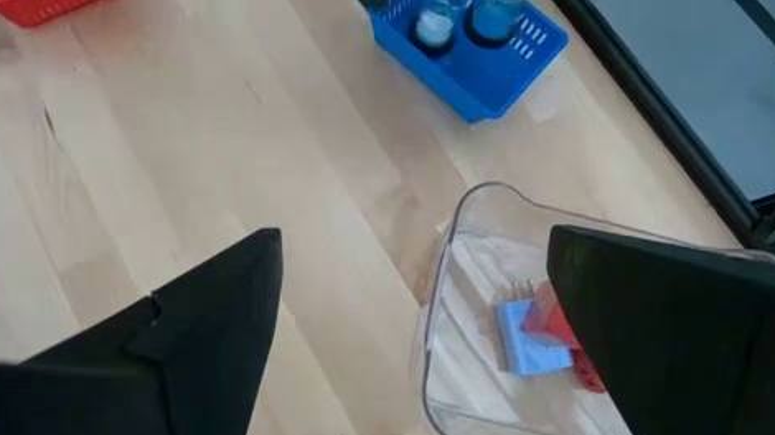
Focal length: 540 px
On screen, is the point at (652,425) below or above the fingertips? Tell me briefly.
The point at (652,425) appears below the fingertips in the photo.
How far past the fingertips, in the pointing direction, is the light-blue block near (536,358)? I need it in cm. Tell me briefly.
23.6 cm more.
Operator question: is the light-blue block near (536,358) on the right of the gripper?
Yes.
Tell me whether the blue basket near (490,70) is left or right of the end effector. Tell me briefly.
Right for the blue basket near (490,70).
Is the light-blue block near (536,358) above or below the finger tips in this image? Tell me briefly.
In the image, the light-blue block near (536,358) is below the finger tips.
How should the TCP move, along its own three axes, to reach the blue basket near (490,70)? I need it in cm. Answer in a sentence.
You'd move 10.2 cm right, 4.4 cm down and 42.0 cm forward.
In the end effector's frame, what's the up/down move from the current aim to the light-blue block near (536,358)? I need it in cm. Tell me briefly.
A correction of 23.1 cm down.
